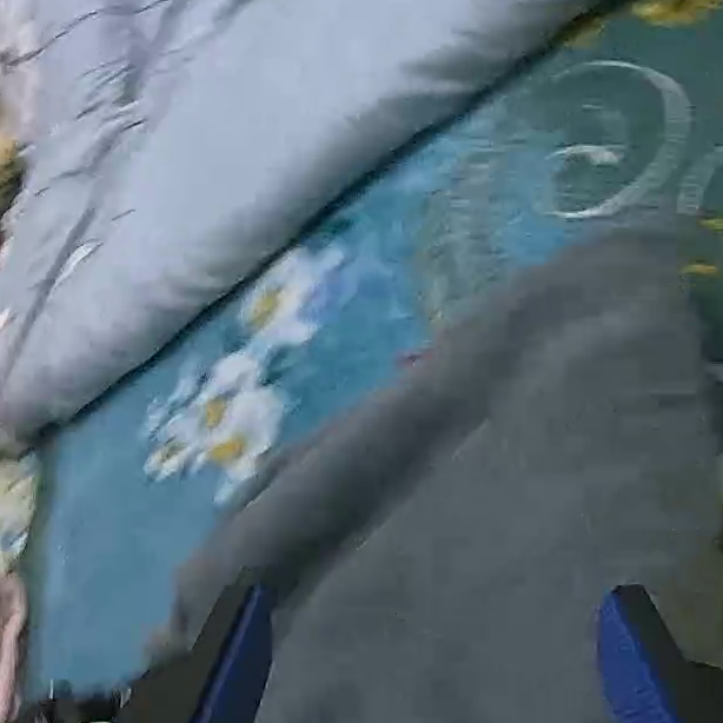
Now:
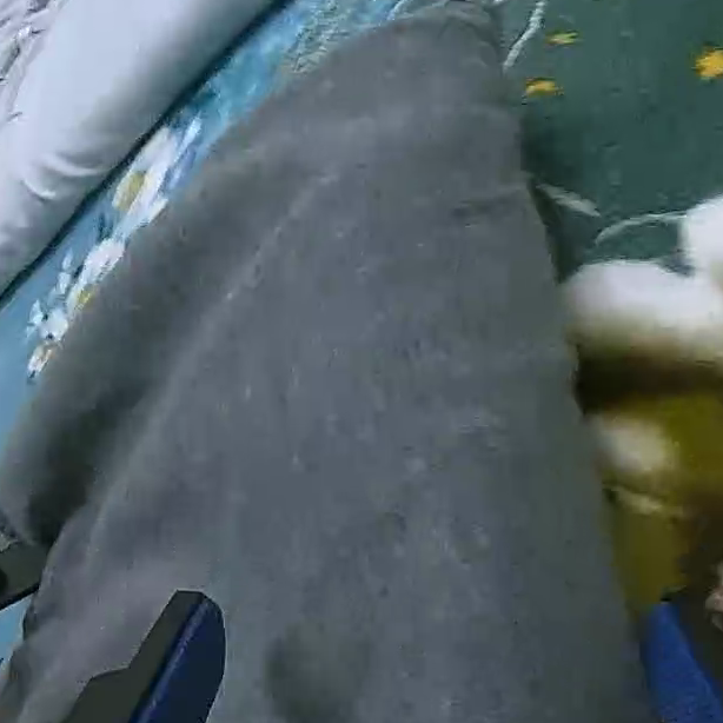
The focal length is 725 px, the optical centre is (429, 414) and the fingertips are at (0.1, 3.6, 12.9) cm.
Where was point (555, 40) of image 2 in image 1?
[709, 225]
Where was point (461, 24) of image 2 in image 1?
[658, 236]
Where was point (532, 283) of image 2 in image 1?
[708, 450]
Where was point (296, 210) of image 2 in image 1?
[517, 392]
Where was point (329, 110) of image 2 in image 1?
[551, 313]
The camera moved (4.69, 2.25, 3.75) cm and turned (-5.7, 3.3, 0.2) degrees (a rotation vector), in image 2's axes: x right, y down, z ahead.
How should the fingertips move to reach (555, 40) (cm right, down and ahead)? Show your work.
In image 1: (709, 225)
Lens distortion: too large to triangulate
Depth by eye ~ 19.3 cm
Right of the camera ~ 3.7 cm
Down from the camera ~ -11.2 cm
Offset = (right, down, depth) - fingertips = (3.7, -11.2, 19.3) - (0.1, 3.6, 12.9) = (3.6, -14.8, 6.4) cm
Between the fingers? no
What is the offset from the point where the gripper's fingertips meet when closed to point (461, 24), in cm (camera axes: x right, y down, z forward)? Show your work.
In image 1: (658, 236)
Lens distortion: too large to triangulate
Depth by eye ~ 16.4 cm
Right of the camera ~ 0.8 cm
Down from the camera ~ -9.9 cm
Offset = (right, down, depth) - fingertips = (0.8, -9.9, 16.4) - (0.1, 3.6, 12.9) = (0.7, -13.5, 3.5) cm
Between the fingers? no
